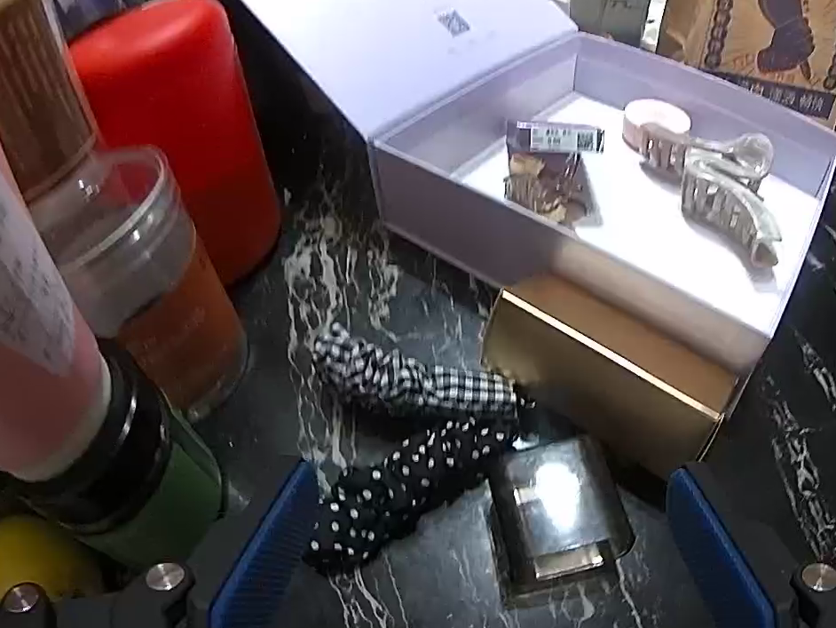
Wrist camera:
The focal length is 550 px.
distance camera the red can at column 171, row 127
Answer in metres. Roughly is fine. That's 0.21 metres.
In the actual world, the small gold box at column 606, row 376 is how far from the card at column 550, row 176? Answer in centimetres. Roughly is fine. approx 15 centimetres
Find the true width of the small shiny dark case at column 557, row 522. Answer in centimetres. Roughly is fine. Probably around 4 centimetres.
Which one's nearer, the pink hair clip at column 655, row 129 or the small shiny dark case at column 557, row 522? It looks like the small shiny dark case is nearer.
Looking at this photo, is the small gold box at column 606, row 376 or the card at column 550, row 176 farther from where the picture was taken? The card is the more distant one.
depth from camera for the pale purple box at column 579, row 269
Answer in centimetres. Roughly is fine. I'd say 24 centimetres.
